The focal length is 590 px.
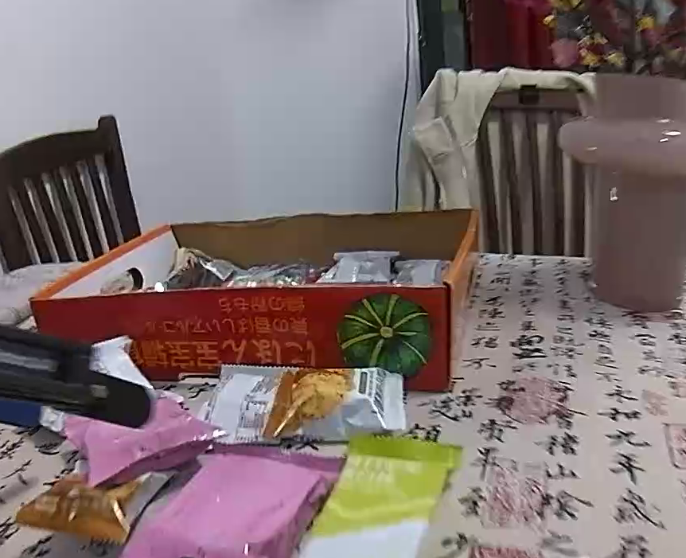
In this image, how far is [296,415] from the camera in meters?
0.306

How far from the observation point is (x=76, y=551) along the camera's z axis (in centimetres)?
24.3

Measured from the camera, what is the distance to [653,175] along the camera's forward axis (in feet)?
1.374

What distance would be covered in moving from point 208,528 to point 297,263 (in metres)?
0.385

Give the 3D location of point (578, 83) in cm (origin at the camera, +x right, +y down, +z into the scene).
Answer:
(48.8, -44.9, 117.0)

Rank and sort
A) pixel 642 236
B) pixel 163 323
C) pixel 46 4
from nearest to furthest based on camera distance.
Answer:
pixel 163 323
pixel 642 236
pixel 46 4

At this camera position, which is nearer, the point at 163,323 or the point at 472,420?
the point at 472,420

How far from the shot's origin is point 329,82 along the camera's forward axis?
185.2 centimetres

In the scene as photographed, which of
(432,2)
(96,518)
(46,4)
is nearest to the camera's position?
(96,518)

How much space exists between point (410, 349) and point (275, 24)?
1.724 m

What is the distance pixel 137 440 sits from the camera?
0.890 ft

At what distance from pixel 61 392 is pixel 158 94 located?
4.745 feet

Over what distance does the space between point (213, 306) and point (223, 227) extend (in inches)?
9.71

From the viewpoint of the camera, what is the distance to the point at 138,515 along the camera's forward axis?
0.234 metres

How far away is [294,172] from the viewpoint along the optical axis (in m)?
1.939

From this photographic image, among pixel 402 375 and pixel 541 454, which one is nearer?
pixel 541 454

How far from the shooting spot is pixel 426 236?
0.545m

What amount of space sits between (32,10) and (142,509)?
1.184 meters

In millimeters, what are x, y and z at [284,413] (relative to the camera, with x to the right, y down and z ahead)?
(-32, 73, 318)

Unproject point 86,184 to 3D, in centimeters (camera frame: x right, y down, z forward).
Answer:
(-55.1, -22.9, 119.6)

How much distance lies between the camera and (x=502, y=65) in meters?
1.323

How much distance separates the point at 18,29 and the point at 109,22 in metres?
0.301

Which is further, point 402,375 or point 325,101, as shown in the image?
point 325,101
